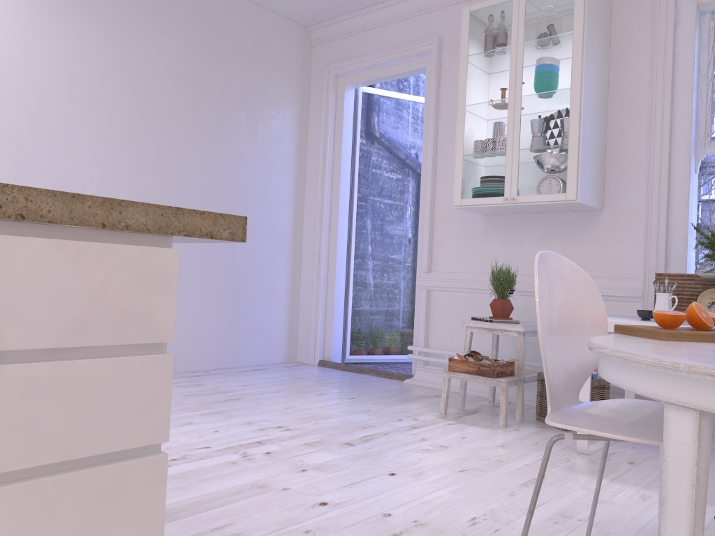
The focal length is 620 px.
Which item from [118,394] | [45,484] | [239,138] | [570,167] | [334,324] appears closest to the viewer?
[45,484]

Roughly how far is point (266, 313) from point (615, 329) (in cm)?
374

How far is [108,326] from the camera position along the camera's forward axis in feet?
2.91

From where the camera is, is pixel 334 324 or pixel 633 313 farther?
pixel 334 324

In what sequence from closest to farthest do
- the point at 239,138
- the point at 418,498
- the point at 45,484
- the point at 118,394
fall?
1. the point at 45,484
2. the point at 118,394
3. the point at 418,498
4. the point at 239,138

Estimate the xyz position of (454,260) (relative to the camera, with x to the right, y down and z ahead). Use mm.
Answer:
(690, -52, 4415)

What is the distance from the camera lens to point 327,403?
12.0 ft

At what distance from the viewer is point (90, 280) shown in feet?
2.84

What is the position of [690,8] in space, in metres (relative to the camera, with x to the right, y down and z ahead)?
(1.89, -1.47, 3.51)

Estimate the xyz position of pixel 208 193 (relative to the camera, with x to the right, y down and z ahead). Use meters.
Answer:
(-1.13, -0.56, 4.69)

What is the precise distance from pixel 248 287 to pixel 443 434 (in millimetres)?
2434

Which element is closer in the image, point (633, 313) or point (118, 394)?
point (118, 394)

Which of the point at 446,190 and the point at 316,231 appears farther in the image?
the point at 316,231

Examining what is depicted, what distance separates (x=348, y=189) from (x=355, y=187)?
0.20 feet

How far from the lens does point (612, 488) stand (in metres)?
2.34

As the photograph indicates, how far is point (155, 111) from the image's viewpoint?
171 inches

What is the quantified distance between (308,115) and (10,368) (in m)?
4.90

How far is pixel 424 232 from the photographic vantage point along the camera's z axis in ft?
15.0

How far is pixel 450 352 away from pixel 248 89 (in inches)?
103

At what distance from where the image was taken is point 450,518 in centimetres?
196

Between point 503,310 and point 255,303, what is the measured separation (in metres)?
2.23

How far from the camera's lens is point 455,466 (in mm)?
2529

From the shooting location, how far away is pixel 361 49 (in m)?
5.09
